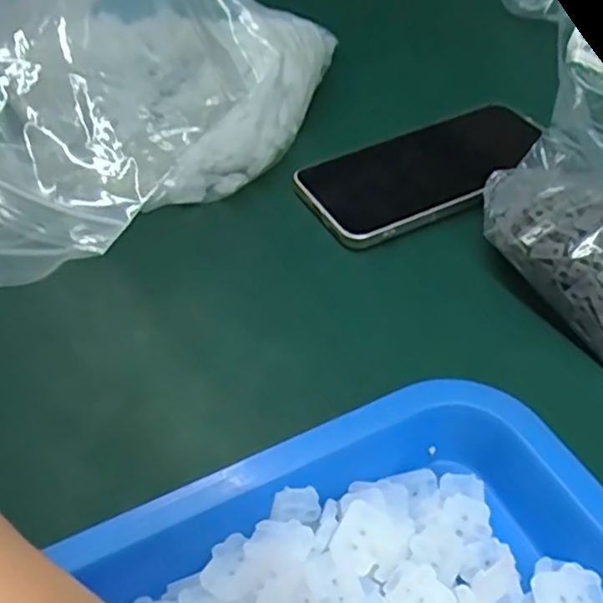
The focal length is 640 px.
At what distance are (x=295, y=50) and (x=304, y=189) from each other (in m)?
0.095

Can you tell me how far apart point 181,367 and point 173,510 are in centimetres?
8.7

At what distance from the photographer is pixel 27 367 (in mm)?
293

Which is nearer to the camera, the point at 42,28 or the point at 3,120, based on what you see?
the point at 3,120

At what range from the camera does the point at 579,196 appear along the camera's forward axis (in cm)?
28.4

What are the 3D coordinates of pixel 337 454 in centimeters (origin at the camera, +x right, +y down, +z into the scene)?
(1.3, 5.5, 22.9)

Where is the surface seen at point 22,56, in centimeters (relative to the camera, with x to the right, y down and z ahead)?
(-11.2, -9.8, 25.5)

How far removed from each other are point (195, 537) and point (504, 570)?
0.102 m

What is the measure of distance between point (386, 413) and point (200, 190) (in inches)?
7.55

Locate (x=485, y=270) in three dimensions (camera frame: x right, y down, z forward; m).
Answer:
(0.095, -0.016, 0.328)

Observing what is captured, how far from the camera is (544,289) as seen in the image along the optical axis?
29.0cm

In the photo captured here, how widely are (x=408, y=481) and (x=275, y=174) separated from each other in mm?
221

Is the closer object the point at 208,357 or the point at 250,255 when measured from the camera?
the point at 208,357

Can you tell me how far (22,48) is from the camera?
25.7 centimetres

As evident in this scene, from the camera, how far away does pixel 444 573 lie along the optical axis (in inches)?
8.09

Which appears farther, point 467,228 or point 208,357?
point 467,228

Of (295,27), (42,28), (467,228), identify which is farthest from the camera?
(295,27)

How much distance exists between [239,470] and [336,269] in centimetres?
14.7

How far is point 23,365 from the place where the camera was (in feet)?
0.961

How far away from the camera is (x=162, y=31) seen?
468mm

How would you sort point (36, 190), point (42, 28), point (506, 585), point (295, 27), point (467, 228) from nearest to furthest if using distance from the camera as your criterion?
point (506, 585)
point (36, 190)
point (42, 28)
point (467, 228)
point (295, 27)

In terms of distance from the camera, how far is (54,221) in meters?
0.219

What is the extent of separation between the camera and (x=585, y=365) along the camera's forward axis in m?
0.293
